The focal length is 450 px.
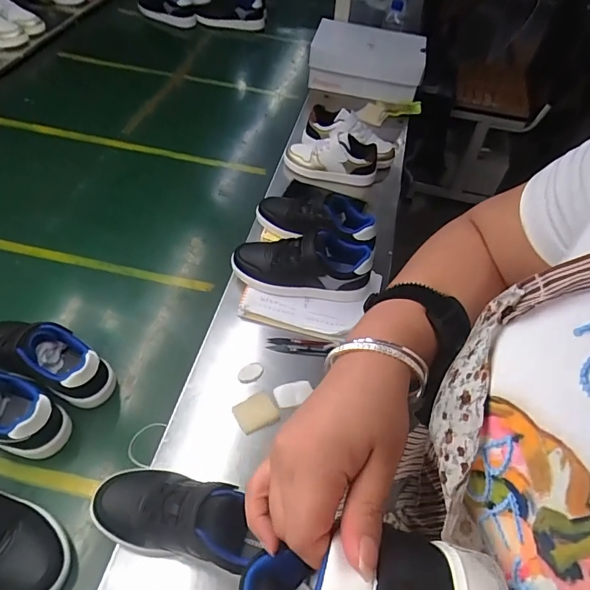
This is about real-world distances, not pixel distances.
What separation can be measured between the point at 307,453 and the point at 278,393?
42.2 cm

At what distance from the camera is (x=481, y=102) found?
161.5cm

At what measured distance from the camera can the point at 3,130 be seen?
3.374ft

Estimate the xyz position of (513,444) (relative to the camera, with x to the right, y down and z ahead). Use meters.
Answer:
(0.089, 0.061, 0.183)

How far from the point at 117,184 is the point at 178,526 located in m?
0.935

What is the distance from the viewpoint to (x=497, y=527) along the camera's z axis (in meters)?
0.187

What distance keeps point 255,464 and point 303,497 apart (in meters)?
0.393

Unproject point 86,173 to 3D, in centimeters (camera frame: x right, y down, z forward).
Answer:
(-51.4, -30.0, 110.7)

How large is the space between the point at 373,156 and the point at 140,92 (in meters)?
0.759

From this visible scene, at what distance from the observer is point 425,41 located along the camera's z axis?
1163 mm

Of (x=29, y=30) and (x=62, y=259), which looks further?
(x=29, y=30)

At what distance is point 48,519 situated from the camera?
530mm

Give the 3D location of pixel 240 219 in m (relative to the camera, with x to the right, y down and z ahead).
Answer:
(-0.158, -0.218, 1.289)

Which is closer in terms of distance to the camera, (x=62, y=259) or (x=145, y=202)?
(x=62, y=259)

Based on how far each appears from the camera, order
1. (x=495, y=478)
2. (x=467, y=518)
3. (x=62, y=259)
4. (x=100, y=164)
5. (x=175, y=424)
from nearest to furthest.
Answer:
(x=495, y=478) < (x=467, y=518) < (x=175, y=424) < (x=62, y=259) < (x=100, y=164)

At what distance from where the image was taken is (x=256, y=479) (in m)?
0.262

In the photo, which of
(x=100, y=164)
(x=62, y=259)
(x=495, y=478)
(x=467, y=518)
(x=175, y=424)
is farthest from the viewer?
(x=100, y=164)

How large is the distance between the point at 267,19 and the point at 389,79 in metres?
0.718

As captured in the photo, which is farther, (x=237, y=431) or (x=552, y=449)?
(x=237, y=431)

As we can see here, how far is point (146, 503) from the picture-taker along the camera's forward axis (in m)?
0.467

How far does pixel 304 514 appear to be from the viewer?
0.675 feet

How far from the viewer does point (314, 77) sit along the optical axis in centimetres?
116.2

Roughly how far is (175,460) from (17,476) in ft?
0.665
